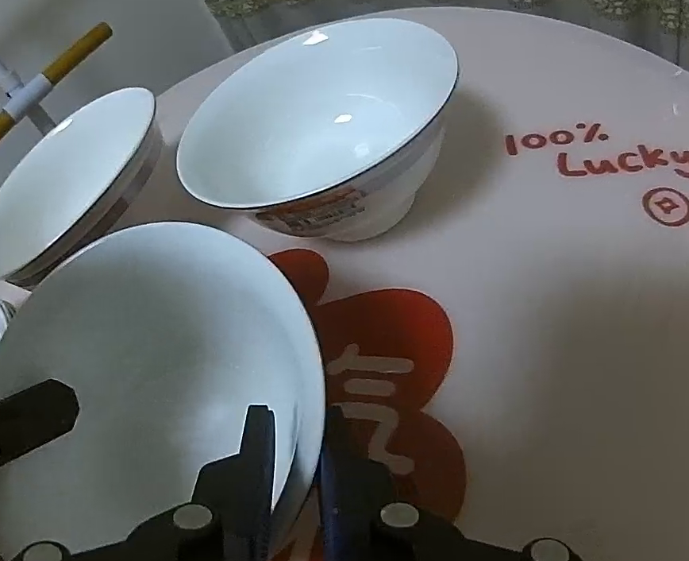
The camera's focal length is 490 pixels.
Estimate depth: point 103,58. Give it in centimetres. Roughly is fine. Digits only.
133
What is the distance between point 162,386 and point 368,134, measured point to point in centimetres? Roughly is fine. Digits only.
14
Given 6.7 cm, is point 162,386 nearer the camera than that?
no
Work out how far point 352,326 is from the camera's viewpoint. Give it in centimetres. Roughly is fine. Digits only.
18
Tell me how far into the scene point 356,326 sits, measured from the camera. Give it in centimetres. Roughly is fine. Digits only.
18
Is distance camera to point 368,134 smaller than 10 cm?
no
